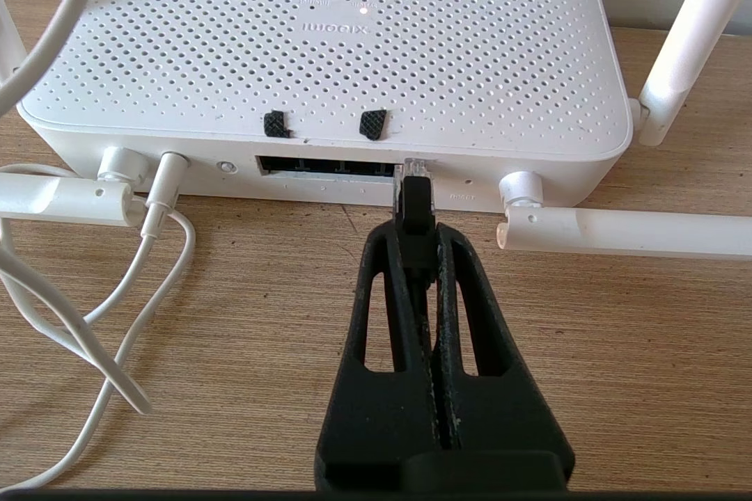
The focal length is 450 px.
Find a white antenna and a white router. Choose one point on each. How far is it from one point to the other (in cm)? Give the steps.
White antenna: at (659, 92), depth ≈ 14.8 cm
White router: at (301, 92), depth ≈ 14.0 cm
Difference in the image plane ≈ 11.7 cm
Depth difference = 14.8 − 14.0 = 0.8 cm
Total distance = √(difference in the image plane² + depth difference²) = √(11.7² + 0.8²) = 11.7 cm
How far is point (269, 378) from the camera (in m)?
0.138
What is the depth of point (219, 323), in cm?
14.5
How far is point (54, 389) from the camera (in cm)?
13.5
